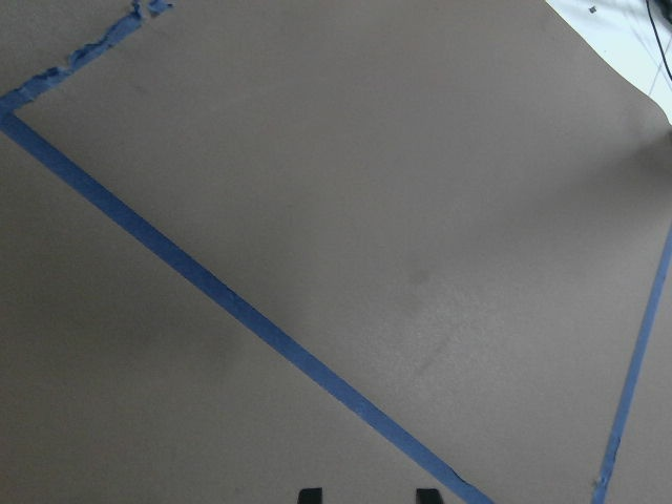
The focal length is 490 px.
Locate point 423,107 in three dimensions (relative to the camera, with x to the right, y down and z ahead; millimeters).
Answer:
(61, -103, 342)

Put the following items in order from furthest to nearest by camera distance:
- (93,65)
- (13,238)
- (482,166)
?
(482,166), (93,65), (13,238)

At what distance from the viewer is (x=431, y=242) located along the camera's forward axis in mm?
309

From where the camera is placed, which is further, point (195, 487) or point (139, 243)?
point (139, 243)

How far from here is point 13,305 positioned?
0.211 metres

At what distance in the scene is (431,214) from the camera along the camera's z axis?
1.036ft

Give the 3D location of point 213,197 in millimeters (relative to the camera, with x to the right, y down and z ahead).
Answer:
(-66, -30, 261)

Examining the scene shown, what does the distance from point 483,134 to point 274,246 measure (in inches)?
7.36

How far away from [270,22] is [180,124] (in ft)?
0.325

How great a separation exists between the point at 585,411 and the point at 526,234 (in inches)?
4.83

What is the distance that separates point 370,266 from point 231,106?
0.401 feet

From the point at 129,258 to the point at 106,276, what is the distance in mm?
13

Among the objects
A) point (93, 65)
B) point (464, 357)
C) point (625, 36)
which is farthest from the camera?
point (625, 36)

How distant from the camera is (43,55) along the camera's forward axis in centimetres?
24.8

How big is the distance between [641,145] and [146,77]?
1.343 feet

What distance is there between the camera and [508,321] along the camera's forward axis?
1.034 ft

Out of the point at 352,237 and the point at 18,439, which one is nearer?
the point at 18,439

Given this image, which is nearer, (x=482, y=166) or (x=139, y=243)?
(x=139, y=243)

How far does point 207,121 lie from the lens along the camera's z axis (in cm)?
27.3

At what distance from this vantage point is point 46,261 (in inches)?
8.69

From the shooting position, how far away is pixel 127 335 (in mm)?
225

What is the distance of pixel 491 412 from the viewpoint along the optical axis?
0.290 meters

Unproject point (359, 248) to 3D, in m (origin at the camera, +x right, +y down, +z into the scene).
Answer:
(0.014, -0.004, 0.287)
